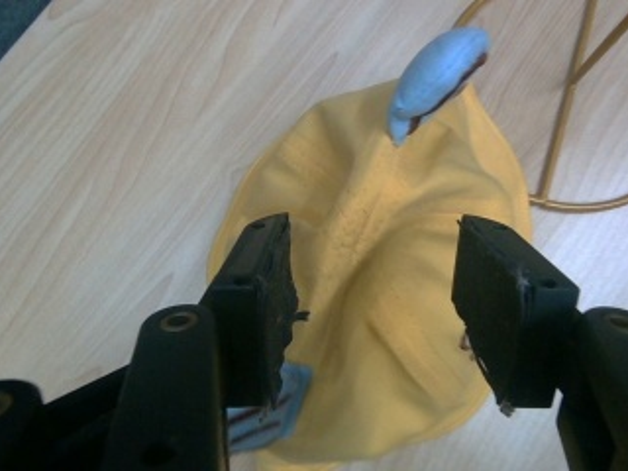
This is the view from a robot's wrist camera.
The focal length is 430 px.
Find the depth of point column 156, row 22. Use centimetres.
30cm
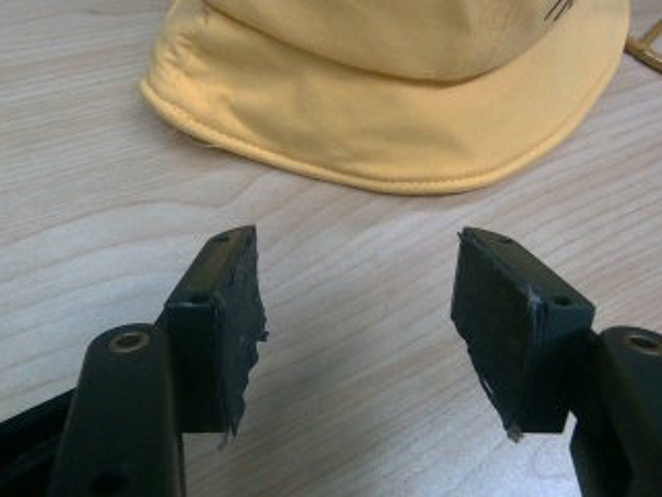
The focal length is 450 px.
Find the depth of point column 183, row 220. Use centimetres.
15cm
